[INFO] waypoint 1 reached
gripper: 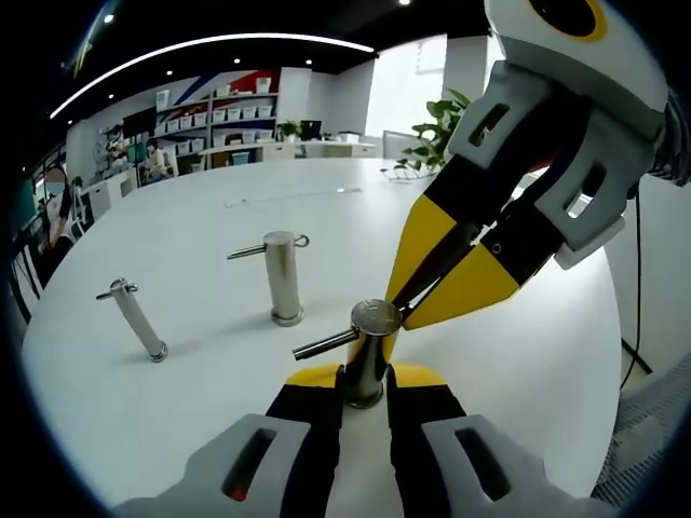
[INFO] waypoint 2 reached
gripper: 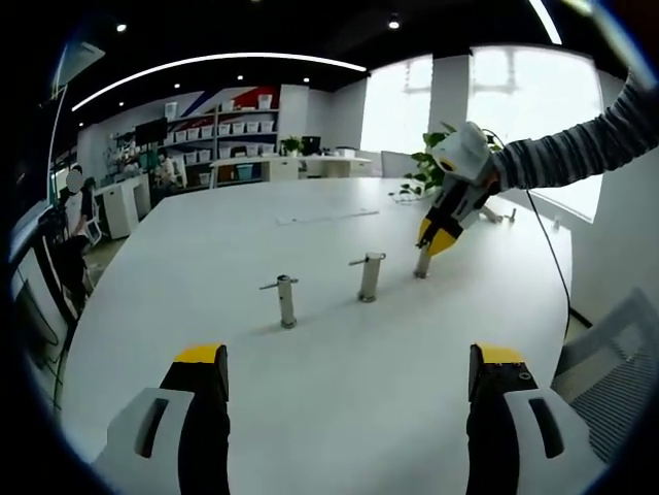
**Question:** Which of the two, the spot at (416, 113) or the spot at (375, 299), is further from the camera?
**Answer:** the spot at (416, 113)

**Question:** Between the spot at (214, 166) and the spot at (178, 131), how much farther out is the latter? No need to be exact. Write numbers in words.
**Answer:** one hundred thirteen centimetres

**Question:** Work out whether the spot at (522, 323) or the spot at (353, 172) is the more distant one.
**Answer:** the spot at (353, 172)

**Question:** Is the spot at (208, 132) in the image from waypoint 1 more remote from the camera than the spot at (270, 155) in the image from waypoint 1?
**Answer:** yes

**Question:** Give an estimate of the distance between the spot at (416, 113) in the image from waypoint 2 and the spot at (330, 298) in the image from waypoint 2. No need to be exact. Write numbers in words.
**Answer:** three hundred sixty-eight centimetres

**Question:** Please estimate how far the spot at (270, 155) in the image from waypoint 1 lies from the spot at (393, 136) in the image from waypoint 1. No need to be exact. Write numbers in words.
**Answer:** one hundred sixty-six centimetres

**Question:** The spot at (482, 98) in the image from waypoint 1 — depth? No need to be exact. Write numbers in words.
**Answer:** seven centimetres

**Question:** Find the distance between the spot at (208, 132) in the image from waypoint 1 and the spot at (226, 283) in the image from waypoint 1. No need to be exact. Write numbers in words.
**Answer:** five hundred twenty-seven centimetres

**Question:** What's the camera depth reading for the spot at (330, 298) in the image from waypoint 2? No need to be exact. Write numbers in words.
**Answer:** twenty-eight centimetres

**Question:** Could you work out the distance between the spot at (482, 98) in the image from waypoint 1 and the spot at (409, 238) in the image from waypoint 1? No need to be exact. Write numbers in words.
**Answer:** seven centimetres

